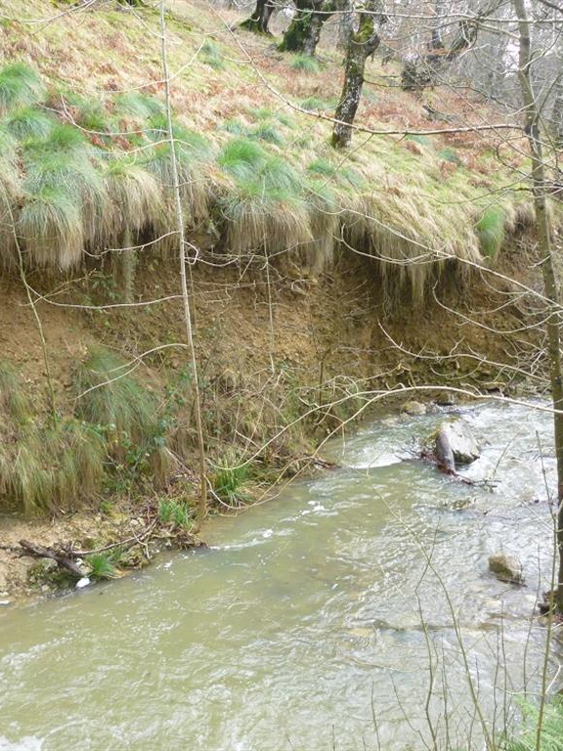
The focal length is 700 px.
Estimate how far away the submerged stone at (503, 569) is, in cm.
496.1
